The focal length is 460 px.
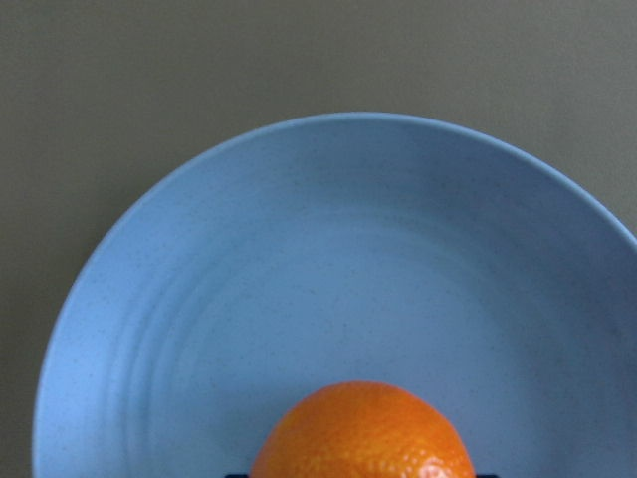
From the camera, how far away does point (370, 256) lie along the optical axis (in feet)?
0.593

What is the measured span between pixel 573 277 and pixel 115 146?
194mm

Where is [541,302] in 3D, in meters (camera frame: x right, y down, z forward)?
(0.082, 0.024, 0.169)

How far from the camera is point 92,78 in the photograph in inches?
8.22

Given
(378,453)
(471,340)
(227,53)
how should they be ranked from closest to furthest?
1. (378,453)
2. (471,340)
3. (227,53)

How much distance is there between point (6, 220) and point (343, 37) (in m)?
0.172

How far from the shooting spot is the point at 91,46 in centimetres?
21.0

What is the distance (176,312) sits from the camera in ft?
0.606

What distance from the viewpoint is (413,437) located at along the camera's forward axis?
0.125 m

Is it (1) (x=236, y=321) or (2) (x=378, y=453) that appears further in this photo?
(1) (x=236, y=321)

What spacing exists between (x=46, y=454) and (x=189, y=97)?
0.493 ft

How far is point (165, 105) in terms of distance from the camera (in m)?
0.203

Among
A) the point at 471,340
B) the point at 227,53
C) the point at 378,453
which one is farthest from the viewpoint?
the point at 227,53

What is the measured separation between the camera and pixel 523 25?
0.185 m

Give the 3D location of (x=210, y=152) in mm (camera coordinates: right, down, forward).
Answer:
(-39, -30, 164)

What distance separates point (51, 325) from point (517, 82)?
223mm

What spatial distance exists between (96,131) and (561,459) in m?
0.231

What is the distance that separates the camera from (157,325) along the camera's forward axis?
183 millimetres

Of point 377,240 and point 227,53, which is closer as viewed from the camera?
point 377,240

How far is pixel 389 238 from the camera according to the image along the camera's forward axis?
0.180 m

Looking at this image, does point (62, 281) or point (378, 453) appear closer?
point (378, 453)

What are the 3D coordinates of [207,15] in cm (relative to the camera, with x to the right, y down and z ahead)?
(-4.9, -9.8, 20.3)

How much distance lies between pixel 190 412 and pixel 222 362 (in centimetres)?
2.4
